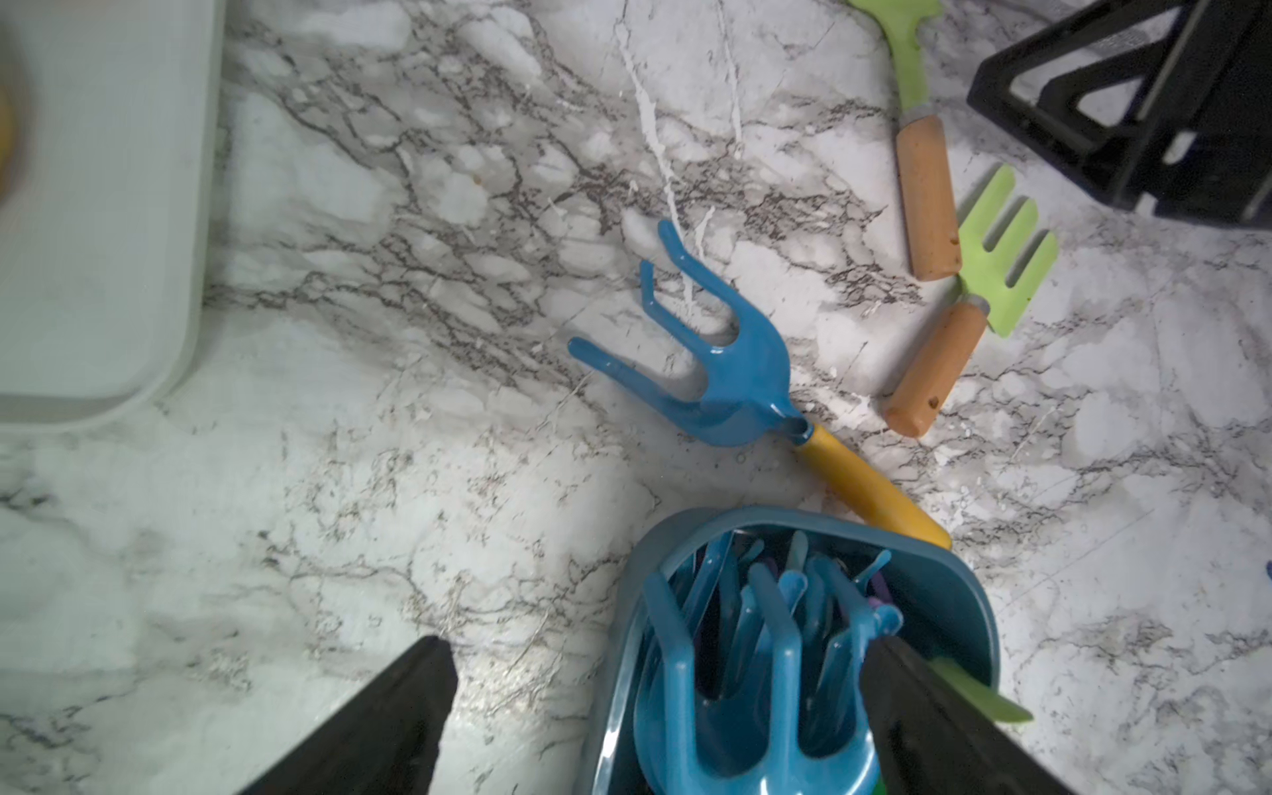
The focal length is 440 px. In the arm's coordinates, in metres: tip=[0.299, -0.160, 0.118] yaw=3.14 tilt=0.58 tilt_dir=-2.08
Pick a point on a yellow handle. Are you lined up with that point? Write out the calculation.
Yellow handle: pixel (872, 488)
Going straight down, the gripper lands at: (574, 533)
Gap right in the picture ≈ 0.141 m
Gap up in the picture ≈ 0.016 m
Picture right, in the arm's axes = (cos(yaw), sin(yaw)) = (cos(3.14), sin(3.14)) = (-1.000, 0.002)
Picture up, in the arm's axes = (-sin(yaw), cos(yaw)) = (-0.002, -1.000)
Move = gap right · picture right + gap up · picture up = 0.141 · (-1.000, 0.002) + 0.016 · (-0.002, -1.000) = (-0.141, -0.016) m
Target = tip + move = (0.299, -0.160) + (-0.141, -0.016) = (0.158, -0.176) m
Length of the move = √((-0.141)² + (-0.016)²) = 0.142 m
Lined up (within 0.02 m)? 0.142 ≥ 0.02, so no
